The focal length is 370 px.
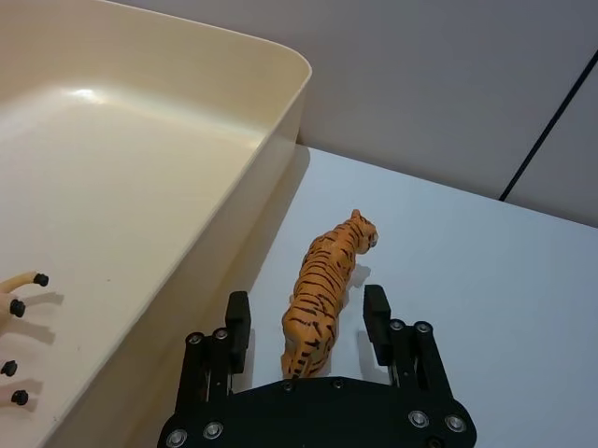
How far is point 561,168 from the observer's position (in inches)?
10.86

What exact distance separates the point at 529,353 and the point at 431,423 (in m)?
0.150

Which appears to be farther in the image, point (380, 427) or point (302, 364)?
point (302, 364)

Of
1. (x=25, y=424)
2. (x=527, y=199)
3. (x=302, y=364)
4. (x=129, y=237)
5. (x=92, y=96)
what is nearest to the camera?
(x=302, y=364)

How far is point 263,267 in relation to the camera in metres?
0.232

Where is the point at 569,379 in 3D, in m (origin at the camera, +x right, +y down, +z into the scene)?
(0.151, 0.086, 0.203)

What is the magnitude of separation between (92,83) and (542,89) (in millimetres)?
366

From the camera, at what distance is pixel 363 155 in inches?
12.78

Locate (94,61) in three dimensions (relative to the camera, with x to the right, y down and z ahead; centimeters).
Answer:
(-18.1, -14.6, 32.5)

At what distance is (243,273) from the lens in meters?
0.225

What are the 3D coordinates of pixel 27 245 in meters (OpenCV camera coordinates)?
(-0.169, 0.013, 0.228)

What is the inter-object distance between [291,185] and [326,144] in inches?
2.54

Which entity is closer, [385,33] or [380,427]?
[380,427]

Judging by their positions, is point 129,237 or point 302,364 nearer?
point 302,364

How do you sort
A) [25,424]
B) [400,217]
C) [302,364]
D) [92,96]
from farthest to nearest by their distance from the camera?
1. [92,96]
2. [400,217]
3. [25,424]
4. [302,364]

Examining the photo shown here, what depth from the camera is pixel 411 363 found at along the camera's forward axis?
13.8 centimetres

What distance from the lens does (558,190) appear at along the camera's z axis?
0.288 metres

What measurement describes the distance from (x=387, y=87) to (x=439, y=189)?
0.305 feet

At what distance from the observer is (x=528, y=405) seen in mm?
190

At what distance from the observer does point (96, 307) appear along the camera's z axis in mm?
208

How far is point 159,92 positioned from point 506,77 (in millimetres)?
279

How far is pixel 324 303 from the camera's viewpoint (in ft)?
0.505

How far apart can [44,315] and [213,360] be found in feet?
0.410
